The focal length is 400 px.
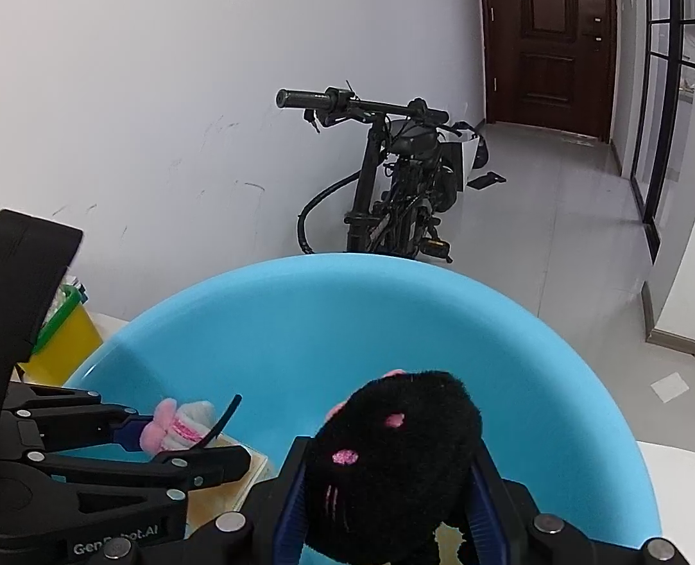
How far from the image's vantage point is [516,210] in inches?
79.29

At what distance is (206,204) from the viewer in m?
0.97

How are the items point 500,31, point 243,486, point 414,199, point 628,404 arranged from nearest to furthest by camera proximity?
1. point 243,486
2. point 628,404
3. point 414,199
4. point 500,31

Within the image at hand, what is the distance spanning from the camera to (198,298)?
23.7 centimetres

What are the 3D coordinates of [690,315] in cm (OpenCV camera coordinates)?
(120.5, 5.9, 100.5)

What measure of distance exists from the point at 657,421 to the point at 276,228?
4.448ft

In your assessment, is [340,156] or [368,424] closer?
[368,424]

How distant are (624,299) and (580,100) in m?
2.51

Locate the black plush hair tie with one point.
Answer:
(396, 463)

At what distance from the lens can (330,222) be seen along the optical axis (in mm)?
1509

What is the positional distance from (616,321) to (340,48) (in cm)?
147.3

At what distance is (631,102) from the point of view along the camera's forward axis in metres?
2.04

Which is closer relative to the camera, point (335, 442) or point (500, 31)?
point (335, 442)

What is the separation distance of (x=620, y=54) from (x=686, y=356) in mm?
2855

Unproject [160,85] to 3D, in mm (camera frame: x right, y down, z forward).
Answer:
(-433, -468, 756)

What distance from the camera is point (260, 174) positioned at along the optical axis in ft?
3.69

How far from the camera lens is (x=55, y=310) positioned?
0.34 m

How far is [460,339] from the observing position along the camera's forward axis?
183 millimetres
